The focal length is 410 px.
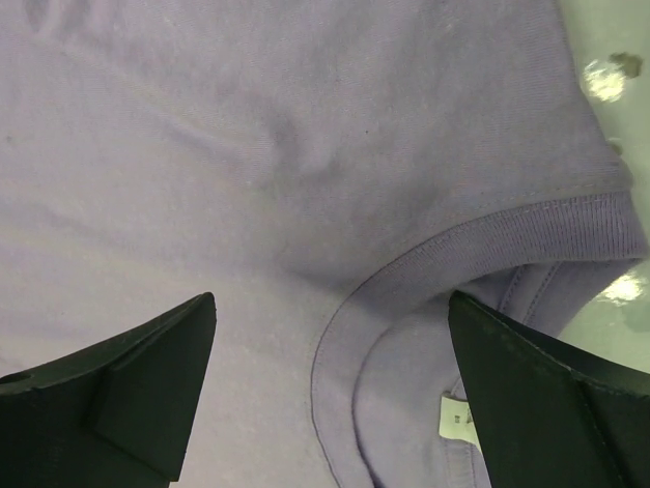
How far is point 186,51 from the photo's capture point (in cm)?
15.5

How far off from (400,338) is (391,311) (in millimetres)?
13

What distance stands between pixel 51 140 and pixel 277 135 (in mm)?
123

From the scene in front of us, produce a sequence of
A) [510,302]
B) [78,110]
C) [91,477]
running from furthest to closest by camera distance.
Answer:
[78,110]
[510,302]
[91,477]

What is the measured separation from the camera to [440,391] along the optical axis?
165 millimetres

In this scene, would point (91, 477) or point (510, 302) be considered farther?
point (510, 302)

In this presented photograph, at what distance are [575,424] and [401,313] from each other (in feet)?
0.29

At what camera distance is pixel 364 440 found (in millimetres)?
191

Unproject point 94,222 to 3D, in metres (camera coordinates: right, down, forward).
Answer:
(-0.116, -0.011, 0.207)

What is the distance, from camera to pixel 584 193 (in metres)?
0.12

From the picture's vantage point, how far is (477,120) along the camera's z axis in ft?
0.41

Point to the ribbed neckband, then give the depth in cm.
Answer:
[411,277], 15.0 cm

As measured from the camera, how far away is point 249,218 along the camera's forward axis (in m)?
0.17

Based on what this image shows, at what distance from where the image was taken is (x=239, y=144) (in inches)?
6.31

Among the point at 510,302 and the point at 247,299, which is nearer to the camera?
the point at 510,302

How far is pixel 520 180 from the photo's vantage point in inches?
4.90

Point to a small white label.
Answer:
[456, 417]

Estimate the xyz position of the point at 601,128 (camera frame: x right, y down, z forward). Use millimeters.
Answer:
(78, -33, 113)

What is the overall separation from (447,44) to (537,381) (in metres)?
0.10
